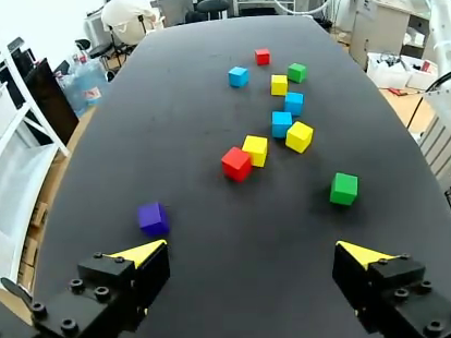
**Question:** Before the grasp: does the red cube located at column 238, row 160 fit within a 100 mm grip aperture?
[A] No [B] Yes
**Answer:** [B]

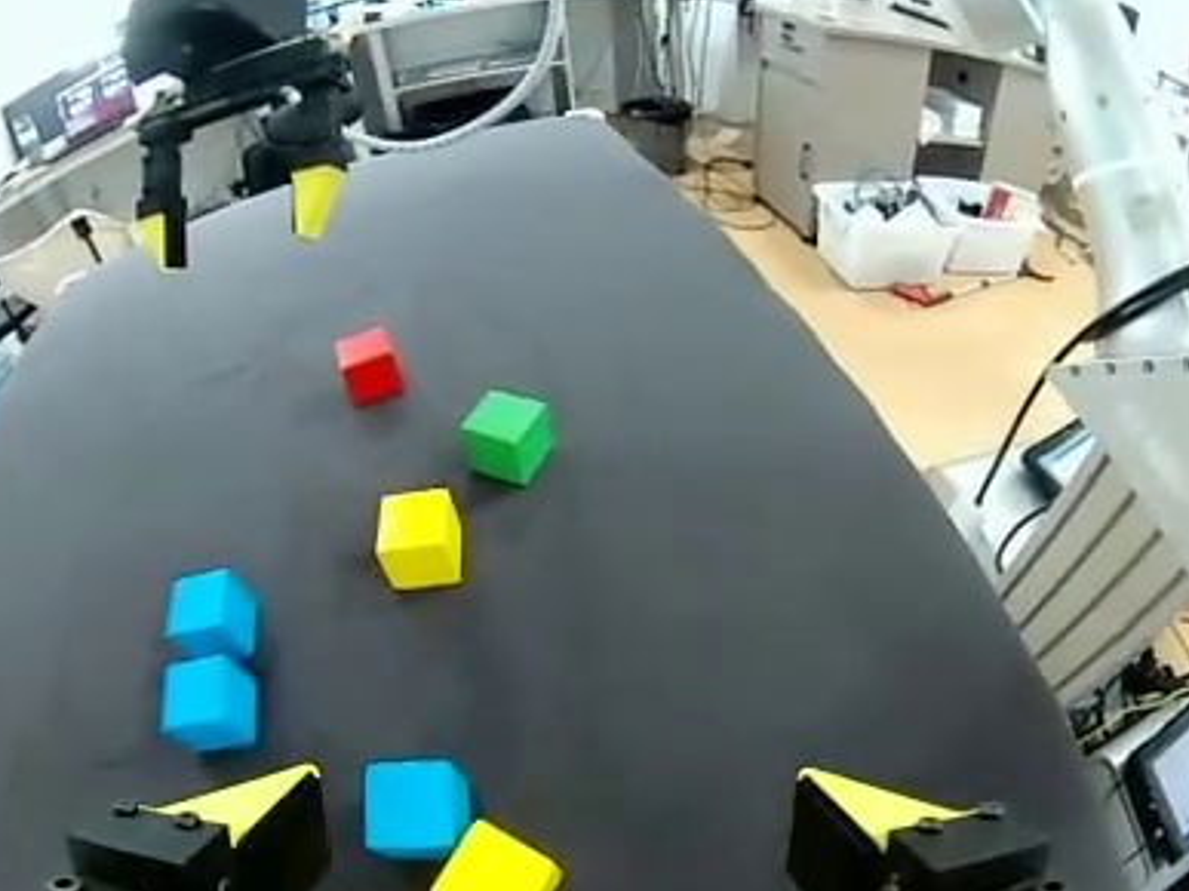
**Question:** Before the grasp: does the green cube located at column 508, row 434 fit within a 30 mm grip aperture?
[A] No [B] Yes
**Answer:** [A]

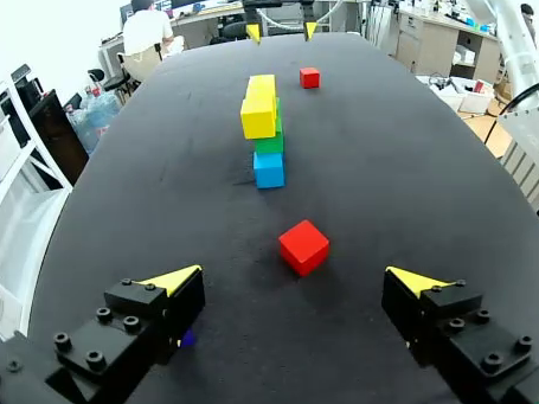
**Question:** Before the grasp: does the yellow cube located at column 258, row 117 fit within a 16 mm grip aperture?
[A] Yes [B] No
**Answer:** [B]

